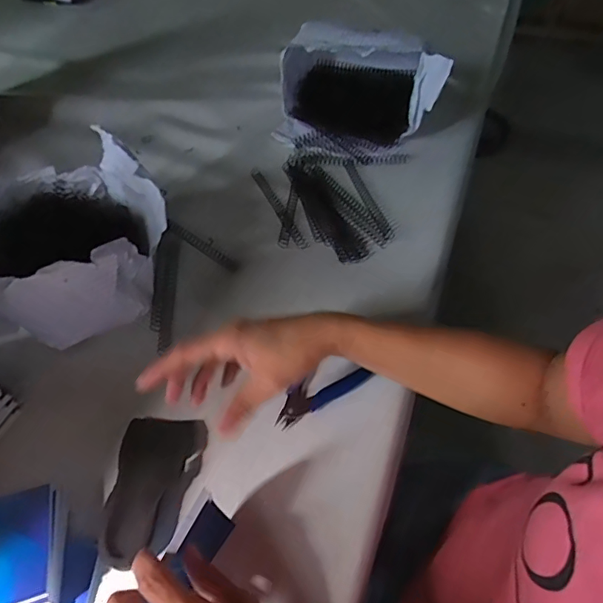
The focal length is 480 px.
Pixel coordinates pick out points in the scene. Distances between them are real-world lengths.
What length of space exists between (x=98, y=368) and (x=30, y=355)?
6.9 cm

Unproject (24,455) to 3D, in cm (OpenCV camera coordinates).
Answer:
(-25.6, 14.3, 44.3)

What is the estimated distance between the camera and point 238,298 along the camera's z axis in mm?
526

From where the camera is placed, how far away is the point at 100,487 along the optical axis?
41.7 cm

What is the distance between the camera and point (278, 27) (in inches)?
49.26

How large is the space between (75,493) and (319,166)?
0.469 meters

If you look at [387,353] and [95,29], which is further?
[95,29]

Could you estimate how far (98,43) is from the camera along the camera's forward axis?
1.067m

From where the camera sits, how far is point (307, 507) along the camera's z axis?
39.7 cm

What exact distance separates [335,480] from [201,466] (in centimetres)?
11.7

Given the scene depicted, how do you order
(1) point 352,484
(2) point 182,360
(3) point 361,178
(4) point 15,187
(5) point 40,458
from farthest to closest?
(3) point 361,178, (4) point 15,187, (5) point 40,458, (1) point 352,484, (2) point 182,360

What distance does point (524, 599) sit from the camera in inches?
11.27

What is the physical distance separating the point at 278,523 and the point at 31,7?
1200 millimetres

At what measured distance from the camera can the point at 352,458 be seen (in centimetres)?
40.9

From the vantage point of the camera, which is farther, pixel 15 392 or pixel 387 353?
pixel 15 392

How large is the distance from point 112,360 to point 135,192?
19.0 centimetres

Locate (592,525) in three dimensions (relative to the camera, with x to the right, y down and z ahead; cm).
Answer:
(15.2, 11.7, 25.0)

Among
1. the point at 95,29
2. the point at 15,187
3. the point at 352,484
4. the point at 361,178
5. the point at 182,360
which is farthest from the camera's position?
the point at 95,29

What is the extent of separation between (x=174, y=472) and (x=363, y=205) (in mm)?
375

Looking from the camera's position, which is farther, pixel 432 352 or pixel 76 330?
pixel 76 330

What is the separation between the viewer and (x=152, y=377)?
1.188ft

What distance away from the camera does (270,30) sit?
4.186 feet

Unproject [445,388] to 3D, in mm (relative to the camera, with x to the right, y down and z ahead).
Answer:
(117, 71, 390)
